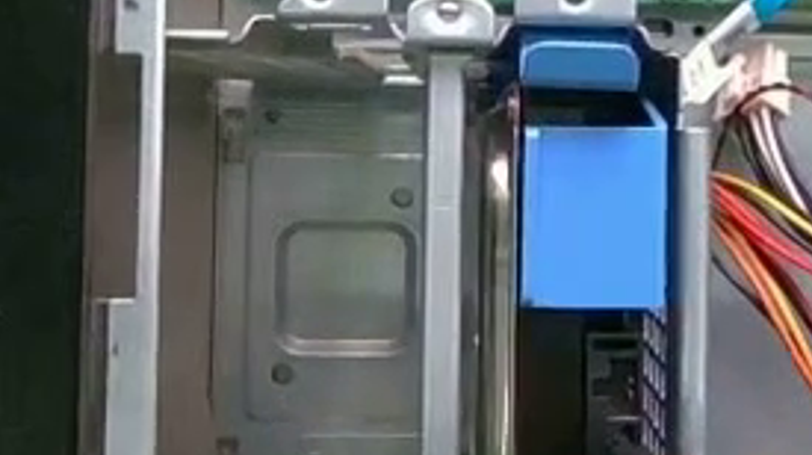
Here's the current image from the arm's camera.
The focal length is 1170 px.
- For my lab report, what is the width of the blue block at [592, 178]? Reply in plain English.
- To fit around the blue block at [592, 178], the fingers should spread 2.1 centimeters.
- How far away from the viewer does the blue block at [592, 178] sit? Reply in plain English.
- From where the picture was taken, the blue block at [592, 178] is about 16.8 centimeters away.
